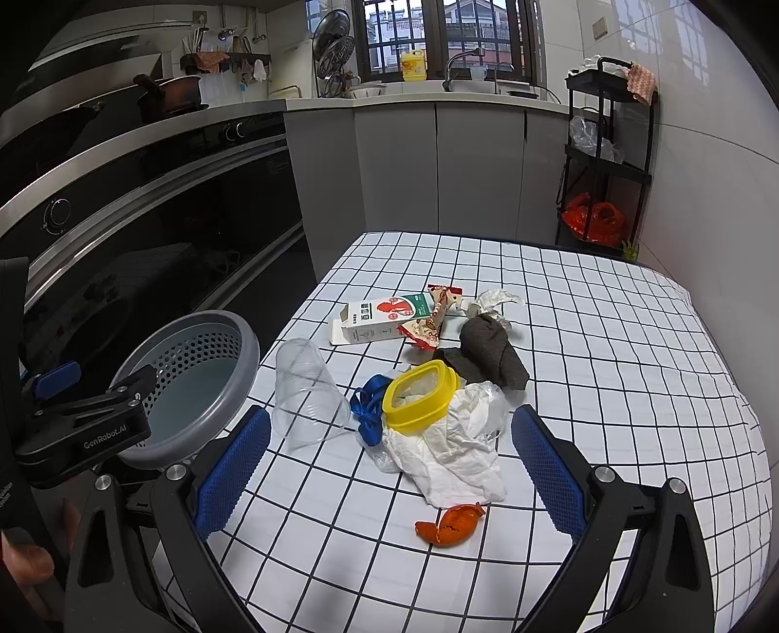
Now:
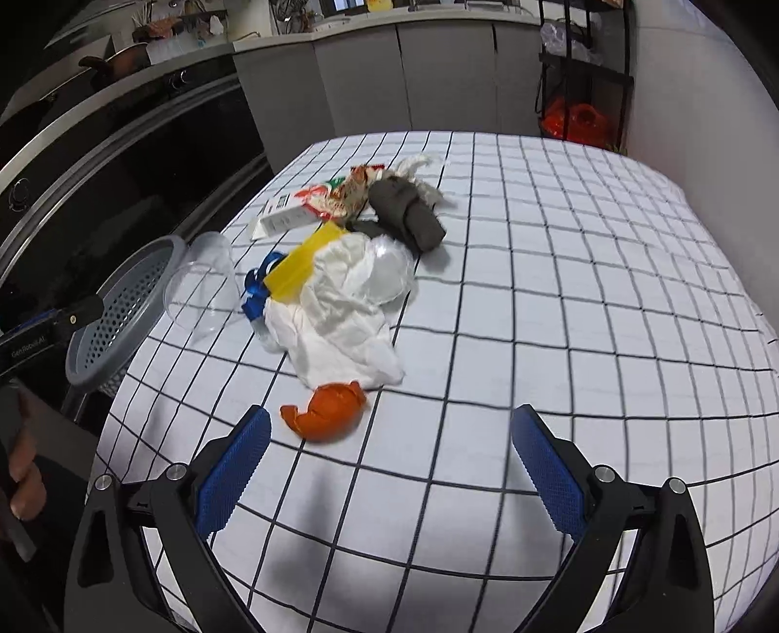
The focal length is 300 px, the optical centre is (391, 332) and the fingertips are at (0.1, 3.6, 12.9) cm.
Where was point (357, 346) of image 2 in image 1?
[474, 476]
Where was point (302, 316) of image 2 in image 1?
[423, 448]
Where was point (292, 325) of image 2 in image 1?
[420, 457]
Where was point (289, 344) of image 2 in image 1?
[418, 473]
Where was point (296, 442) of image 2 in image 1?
[425, 547]
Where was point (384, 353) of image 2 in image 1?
[496, 480]
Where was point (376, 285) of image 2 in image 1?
[488, 428]
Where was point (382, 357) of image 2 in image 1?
[495, 483]
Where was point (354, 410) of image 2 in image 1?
[474, 523]
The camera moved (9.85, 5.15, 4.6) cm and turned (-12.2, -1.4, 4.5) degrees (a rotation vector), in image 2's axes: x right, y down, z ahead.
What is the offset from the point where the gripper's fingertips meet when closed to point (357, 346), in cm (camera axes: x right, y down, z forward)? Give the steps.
Match in image 1: (474, 476)
Lens distortion: too large to triangulate
Estimated depth: about 18.1 cm
Right of the camera = (x - centre x) * depth / focal length = (357 - 391) * 18.1 / 300 = -2.1 cm
Down from the camera = (y - centre y) * depth / focal length = (346 - 332) * 18.1 / 300 = 0.8 cm
From the fingertips = (right, down, depth) - fingertips = (-2.1, 0.8, 18.1) - (0.1, 3.6, 12.9) = (-2.2, -2.8, 5.2) cm
Between the fingers? no
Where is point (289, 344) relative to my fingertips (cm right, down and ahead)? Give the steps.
Match in image 1: (418, 473)
Lens distortion: small
Without the rotation = (418, 473) rotated by (12.2, 1.4, -4.5) degrees = (431, 399)
Shift in x = 431 - 289 = 142 px
Pixels from centre = 431 - 391 = 40 px
Depth = (focal length * move right - pixels from centre * move ahead) / shift = (300 * 9.85 - 40 * 4.6) / 142 = (2955 - 184) / 142 = 2771 / 142 = 19.5 cm
Right of the camera: about -6.9 cm
Down from the camera: about 0.8 cm
From the fingertips = (right, down, depth) - fingertips = (-6.9, 0.8, 19.5) - (0.1, 3.6, 12.9) = (-7.0, -2.8, 6.6) cm
Between the fingers? no
